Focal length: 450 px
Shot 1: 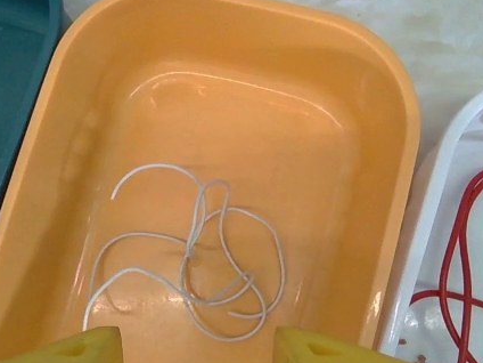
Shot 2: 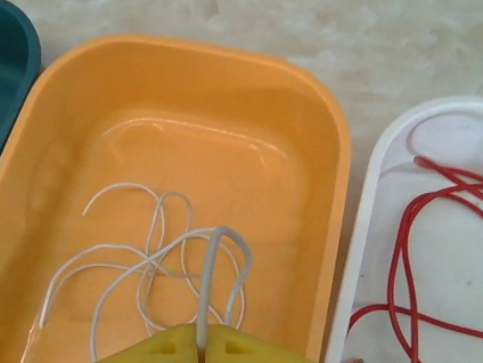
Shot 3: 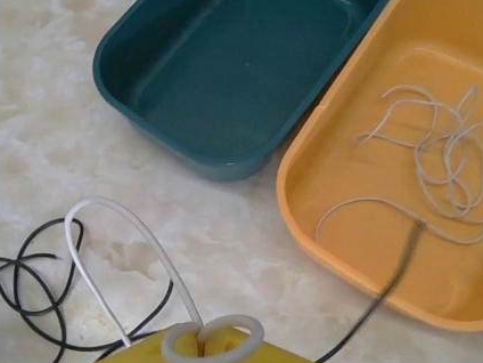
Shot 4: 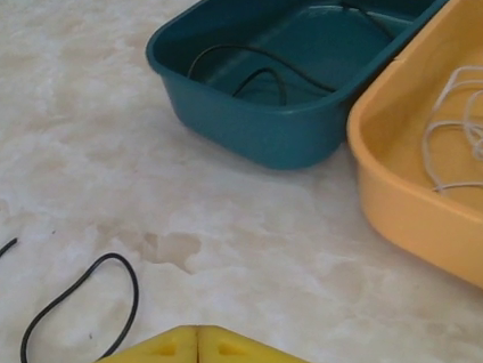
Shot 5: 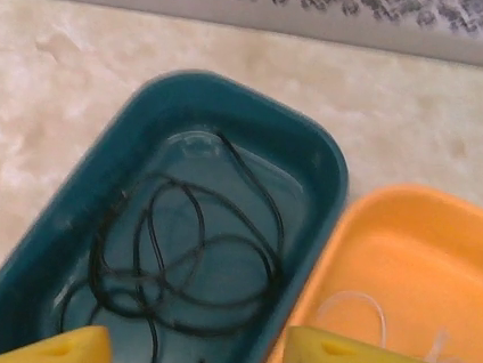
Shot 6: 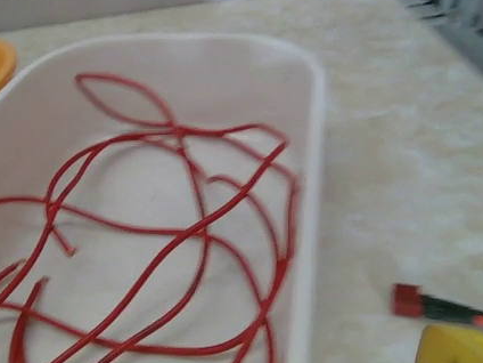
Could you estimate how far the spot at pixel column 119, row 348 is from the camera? approx. 0.172 m
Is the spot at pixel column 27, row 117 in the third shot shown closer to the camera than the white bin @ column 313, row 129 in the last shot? no
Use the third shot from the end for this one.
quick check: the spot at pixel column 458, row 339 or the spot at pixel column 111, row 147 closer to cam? the spot at pixel column 458, row 339
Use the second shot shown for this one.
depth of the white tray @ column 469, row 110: approx. 0.221 m
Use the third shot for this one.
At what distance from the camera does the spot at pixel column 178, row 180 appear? approx. 0.367 m
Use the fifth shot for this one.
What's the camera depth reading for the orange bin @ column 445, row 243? approx. 0.324 m
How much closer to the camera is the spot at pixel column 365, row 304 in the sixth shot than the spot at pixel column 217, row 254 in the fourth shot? 0.077 m
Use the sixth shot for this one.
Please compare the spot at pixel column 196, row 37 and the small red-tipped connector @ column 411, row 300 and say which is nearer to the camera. the small red-tipped connector @ column 411, row 300
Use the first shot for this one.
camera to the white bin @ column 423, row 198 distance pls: approx. 0.183 m
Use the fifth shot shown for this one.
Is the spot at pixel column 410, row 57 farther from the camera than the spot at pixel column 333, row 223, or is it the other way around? the spot at pixel column 410, row 57
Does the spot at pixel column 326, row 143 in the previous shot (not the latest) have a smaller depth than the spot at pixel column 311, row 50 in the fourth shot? yes
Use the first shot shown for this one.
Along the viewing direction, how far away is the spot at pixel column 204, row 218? approx. 0.246 m
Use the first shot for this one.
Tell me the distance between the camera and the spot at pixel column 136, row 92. approx. 0.255 m
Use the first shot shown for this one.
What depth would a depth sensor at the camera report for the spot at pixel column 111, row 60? approx. 0.228 m
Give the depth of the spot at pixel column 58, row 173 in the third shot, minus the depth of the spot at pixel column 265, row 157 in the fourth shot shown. 0.069 m
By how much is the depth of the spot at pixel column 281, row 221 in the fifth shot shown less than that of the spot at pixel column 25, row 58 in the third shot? 0.069 m
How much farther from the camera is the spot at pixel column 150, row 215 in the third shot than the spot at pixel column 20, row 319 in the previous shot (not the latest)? 0.067 m
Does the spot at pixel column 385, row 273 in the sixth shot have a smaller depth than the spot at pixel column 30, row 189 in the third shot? yes
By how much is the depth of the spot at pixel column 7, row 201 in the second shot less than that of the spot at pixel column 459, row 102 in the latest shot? 0.094 m
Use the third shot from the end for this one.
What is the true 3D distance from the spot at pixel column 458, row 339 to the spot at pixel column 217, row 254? approx. 0.133 m
